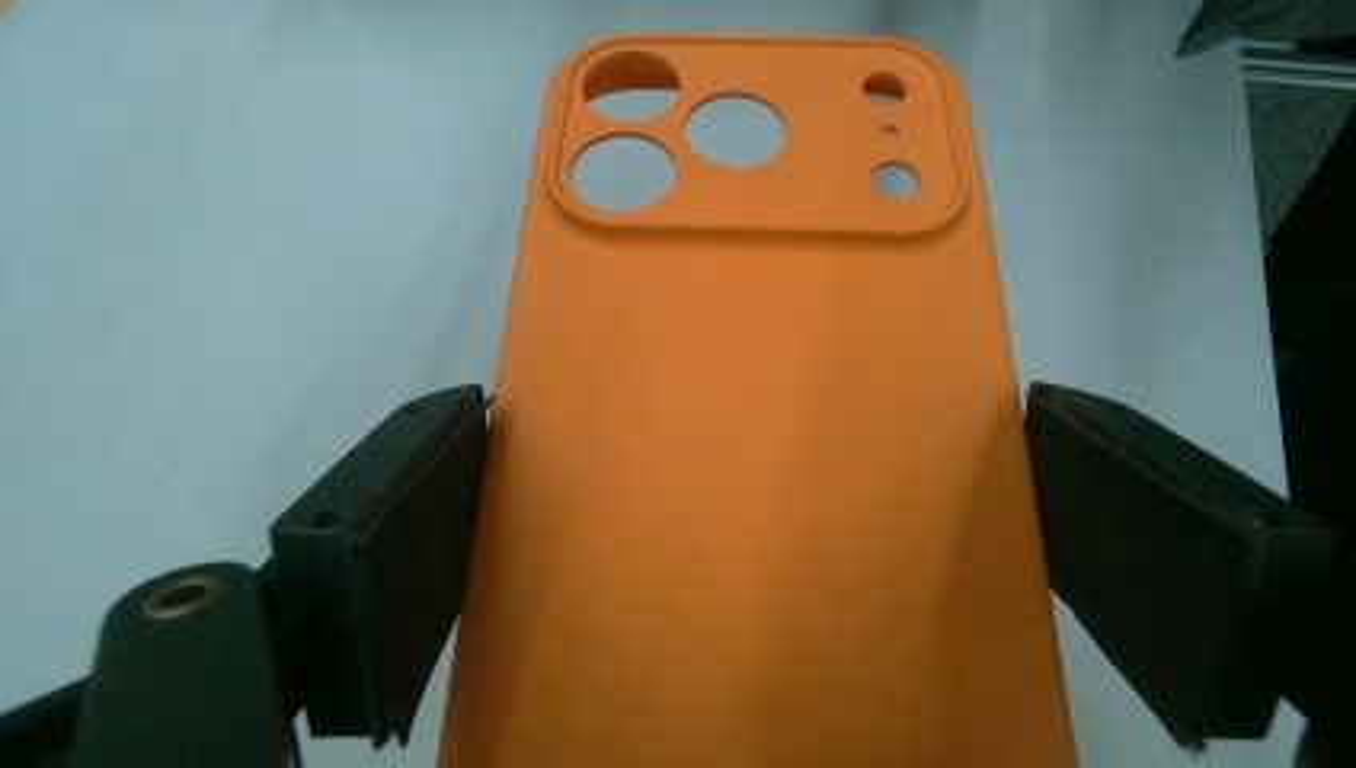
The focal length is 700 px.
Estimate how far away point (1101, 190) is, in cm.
20.9
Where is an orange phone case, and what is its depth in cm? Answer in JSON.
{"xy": [759, 593], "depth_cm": 7.9}
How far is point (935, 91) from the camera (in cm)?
10.6
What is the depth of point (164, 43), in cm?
29.0
